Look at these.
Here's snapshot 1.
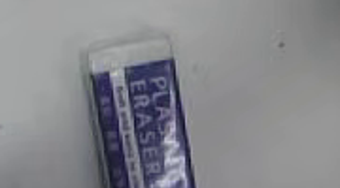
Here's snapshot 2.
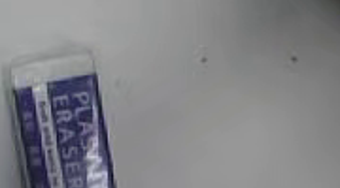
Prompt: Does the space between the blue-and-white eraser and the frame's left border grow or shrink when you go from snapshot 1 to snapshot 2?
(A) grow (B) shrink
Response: (B)

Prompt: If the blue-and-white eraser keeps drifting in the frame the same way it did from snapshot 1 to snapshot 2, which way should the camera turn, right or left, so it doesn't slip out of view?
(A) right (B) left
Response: (B)

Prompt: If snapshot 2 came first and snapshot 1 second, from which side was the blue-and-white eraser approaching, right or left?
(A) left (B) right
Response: (A)

